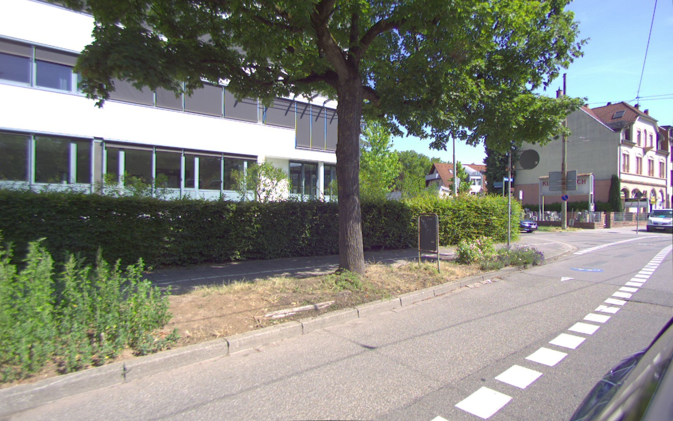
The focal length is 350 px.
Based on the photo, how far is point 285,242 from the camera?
953 centimetres

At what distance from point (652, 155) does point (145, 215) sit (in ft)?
192

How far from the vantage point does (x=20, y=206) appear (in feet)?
21.2

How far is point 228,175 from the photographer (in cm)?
1463

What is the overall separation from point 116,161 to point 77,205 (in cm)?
1326

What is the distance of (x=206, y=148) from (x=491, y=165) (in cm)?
4412

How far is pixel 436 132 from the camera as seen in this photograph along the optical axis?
36.1 feet

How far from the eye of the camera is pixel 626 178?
39918 mm

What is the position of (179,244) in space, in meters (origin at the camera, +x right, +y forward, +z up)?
(-3.52, 8.02, -0.84)

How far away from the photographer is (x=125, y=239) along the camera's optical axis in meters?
7.57

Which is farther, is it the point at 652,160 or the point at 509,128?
the point at 652,160

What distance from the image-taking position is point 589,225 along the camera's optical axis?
29450mm

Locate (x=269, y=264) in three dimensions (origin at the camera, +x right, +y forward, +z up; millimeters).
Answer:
(-1567, 8723, -1396)

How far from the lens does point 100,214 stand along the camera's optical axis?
716 centimetres

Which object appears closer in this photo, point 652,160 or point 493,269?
point 493,269

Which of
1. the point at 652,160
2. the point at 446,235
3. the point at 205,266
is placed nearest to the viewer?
the point at 205,266

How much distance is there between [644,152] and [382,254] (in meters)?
49.4

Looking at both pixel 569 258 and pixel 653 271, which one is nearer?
pixel 653 271

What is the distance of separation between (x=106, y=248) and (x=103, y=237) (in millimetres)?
215

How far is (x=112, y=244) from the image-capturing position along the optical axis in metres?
7.28

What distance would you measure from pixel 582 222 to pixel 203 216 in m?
32.6

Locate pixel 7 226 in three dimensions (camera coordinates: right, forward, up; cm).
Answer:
(-592, 634, -35)

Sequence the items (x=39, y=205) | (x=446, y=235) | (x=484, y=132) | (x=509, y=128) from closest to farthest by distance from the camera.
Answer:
(x=39, y=205) → (x=509, y=128) → (x=484, y=132) → (x=446, y=235)
